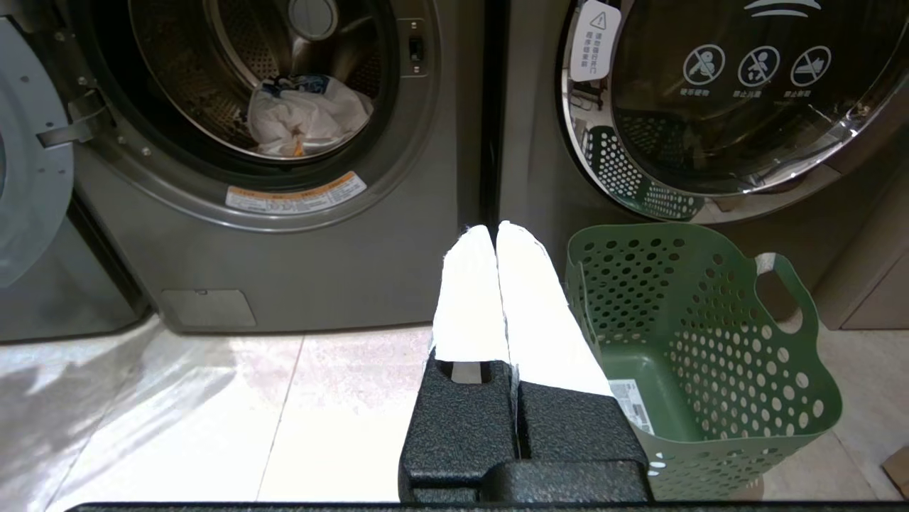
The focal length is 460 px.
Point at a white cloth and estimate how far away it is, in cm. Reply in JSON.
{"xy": [307, 109], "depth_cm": 86.6}
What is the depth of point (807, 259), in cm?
86.3
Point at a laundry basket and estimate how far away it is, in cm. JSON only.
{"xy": [724, 386], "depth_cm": 72.8}
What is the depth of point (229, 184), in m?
0.774
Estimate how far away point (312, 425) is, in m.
0.828
